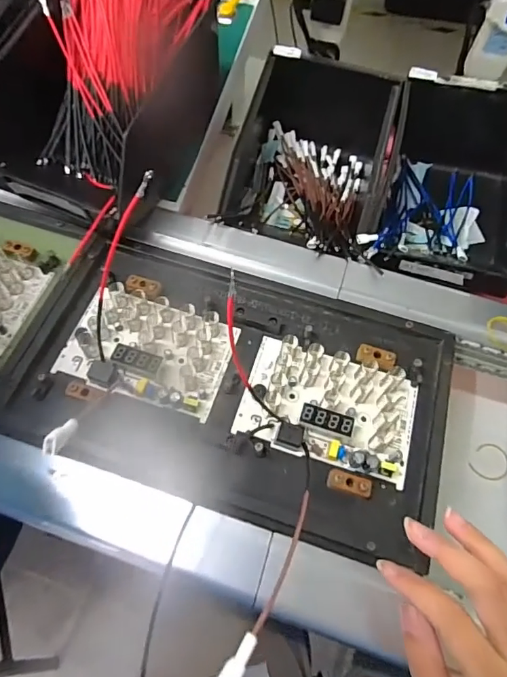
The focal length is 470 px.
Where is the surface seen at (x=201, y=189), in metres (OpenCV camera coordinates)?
(-0.058, -0.169, 0.530)

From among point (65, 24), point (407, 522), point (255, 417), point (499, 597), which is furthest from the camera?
point (65, 24)

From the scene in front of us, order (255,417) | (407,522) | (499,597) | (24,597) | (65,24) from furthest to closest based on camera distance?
(24,597), (65,24), (255,417), (407,522), (499,597)

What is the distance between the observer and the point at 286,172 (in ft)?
1.950

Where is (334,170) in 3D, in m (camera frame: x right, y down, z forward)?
(0.104, -0.215, 0.602)

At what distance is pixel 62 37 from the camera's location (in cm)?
42.9

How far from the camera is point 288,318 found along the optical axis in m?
0.427

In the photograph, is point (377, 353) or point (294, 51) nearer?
point (377, 353)

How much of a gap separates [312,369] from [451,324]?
0.141 meters

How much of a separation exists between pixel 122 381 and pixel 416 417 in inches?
9.52

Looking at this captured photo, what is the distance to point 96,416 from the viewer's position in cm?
37.6

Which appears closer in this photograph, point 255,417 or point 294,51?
point 255,417

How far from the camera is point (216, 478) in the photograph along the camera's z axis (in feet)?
1.184

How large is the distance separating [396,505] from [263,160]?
0.438m

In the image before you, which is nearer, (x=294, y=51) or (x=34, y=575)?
(x=294, y=51)

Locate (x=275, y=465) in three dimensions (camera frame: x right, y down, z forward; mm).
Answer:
(16, 96, 364)

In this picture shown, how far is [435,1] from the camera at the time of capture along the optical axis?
1983mm

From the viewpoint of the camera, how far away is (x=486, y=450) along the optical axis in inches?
19.48

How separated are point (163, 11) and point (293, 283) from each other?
26.7 cm

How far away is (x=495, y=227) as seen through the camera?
1.876 feet

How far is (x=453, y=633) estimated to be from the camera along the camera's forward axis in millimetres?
253

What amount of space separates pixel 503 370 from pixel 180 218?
0.346m

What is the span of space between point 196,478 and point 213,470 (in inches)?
0.54
